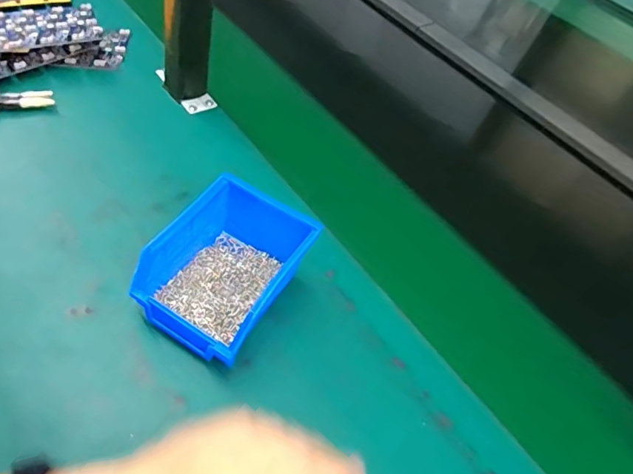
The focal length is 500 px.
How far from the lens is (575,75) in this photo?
117.1 cm

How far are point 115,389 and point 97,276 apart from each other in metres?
0.11

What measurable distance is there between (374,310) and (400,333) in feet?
0.10

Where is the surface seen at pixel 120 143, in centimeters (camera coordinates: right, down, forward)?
(-22.9, -10.7, 55.2)

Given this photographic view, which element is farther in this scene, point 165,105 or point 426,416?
point 165,105

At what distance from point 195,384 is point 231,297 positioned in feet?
0.28

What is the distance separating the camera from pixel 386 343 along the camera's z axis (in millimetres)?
460

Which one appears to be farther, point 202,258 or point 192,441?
point 202,258

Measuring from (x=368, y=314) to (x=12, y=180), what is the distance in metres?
0.39

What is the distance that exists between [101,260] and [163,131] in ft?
0.67

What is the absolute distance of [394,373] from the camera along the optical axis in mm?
443

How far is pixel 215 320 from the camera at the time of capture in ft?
1.39

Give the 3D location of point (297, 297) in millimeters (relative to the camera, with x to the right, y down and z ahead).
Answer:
(-21, 58, 469)

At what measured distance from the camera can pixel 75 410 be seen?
0.37 meters

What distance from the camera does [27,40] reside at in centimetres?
57.5

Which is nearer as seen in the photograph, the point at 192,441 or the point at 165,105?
the point at 192,441

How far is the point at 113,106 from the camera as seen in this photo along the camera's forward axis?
0.59 metres

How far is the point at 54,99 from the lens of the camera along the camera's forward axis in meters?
0.57

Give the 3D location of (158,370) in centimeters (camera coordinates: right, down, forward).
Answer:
(-13.5, 11.3, 39.9)

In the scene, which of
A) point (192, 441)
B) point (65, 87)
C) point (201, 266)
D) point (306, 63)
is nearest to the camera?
point (192, 441)

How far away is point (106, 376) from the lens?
38.6 centimetres

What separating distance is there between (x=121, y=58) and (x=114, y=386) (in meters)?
0.46

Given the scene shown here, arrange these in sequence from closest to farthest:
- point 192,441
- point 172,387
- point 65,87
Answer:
point 192,441 → point 172,387 → point 65,87
